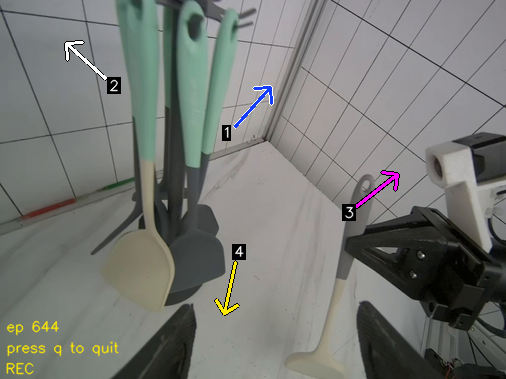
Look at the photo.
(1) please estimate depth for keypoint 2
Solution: about 32.3cm
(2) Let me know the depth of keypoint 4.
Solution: about 39.6cm
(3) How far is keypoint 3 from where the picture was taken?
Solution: about 55.0cm
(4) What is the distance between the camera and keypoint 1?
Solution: about 64.1cm
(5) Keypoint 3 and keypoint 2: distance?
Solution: about 70.8cm
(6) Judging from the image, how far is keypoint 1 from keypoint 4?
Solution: about 57.1cm
